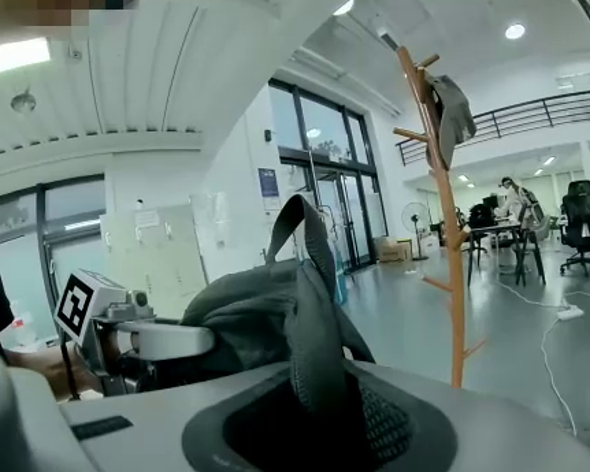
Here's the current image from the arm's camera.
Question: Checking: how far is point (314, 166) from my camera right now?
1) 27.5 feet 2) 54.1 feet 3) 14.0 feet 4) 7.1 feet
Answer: 3) 14.0 feet

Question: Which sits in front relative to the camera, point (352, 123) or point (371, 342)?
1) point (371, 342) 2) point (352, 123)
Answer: 1) point (371, 342)

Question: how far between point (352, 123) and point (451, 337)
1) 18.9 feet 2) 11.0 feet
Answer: 1) 18.9 feet

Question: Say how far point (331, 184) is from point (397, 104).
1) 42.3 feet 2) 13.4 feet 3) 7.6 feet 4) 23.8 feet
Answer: 2) 13.4 feet

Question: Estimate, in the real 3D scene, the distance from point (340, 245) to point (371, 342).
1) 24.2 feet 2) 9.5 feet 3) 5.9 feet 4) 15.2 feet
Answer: 2) 9.5 feet

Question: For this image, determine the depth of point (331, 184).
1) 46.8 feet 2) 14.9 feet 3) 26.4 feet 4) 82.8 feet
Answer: 2) 14.9 feet

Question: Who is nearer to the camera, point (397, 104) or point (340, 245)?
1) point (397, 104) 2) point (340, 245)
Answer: 2) point (340, 245)

